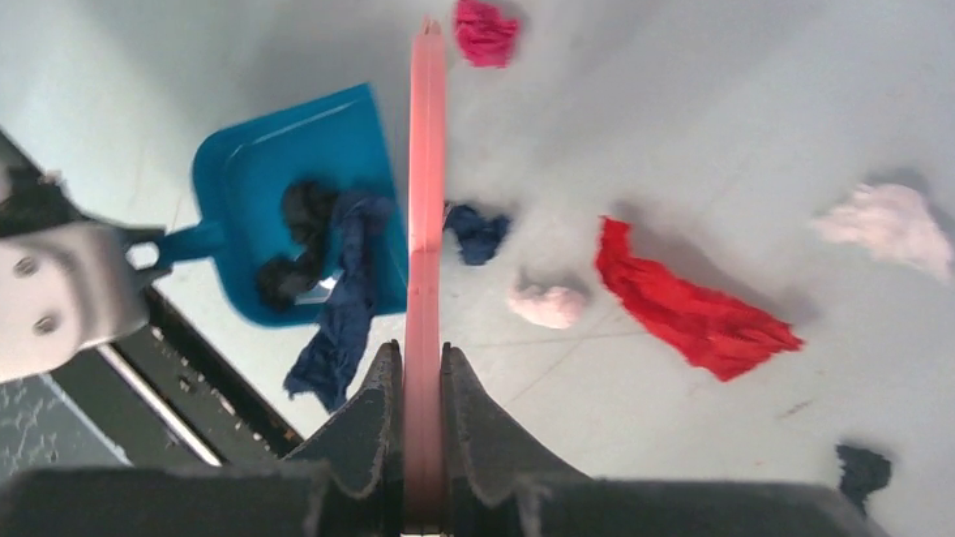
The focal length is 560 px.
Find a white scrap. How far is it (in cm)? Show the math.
Position in the image: (885, 222)
Opposite edges: (878, 259), (903, 187)
Size in pixels = √((903 − 878)² + (259 − 187)²) = 76 px
Real size ≈ 3.7 cm
Distance from the camera = focal length × real size / size in pixels = 560 × 3.7 / 76 = 27.3 cm
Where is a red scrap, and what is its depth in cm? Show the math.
Position in the image: (724, 333)
Opposite edges: (598, 255), (765, 360)
Size in pixels = √((765 − 598)² + (360 − 255)²) = 197 px
Real size ≈ 10.6 cm
Distance from the camera = focal length × real size / size in pixels = 560 × 10.6 / 197 = 30.1 cm
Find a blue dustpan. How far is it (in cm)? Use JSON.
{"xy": [317, 141], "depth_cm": 31.8}
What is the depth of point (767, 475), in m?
0.334
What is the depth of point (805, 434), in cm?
32.1
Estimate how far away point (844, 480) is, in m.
0.310
